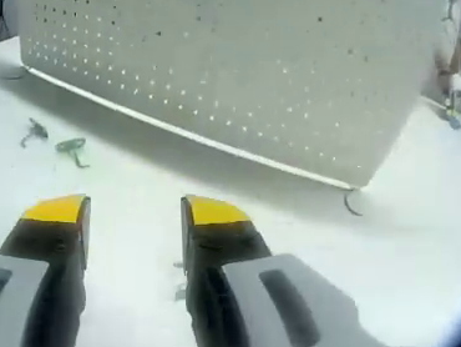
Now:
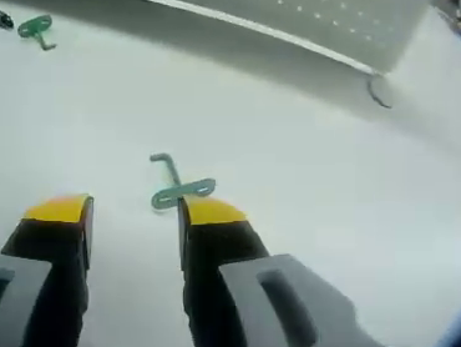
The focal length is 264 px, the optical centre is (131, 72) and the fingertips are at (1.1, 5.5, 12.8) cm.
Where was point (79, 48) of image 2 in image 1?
[100, 165]
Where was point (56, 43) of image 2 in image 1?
[85, 161]
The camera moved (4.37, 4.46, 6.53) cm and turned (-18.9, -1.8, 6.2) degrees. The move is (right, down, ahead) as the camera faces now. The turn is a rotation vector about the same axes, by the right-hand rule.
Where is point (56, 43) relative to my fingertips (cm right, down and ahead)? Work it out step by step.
Match in image 1: (85, 161)
Lens distortion: small
Corrected for the turn = (85, 161) rotated by (18.9, 1.8, -6.2) degrees = (101, 74)
Shift in x = 101 − 56 = 45 px
Pixels from centre = 101 − 131 = -30 px
Depth = (focal length × move right − pixels from centre × move ahead) / shift = (264 × 4.37 − (-30) × 6.53) / 45 = (1153.68 − (-195.9)) / 45 = 1349.58 / 45 = 30.0 cm
Right of the camera ≈ -8.8 cm
Down from the camera ≈ -3.5 cm
Offset = (right, down, depth) − fingertips = (-8.8, -3.5, 30.0) − (1.1, 5.5, 12.8) = (-9.9, -9.0, 17.2) cm
Between the fingers? no
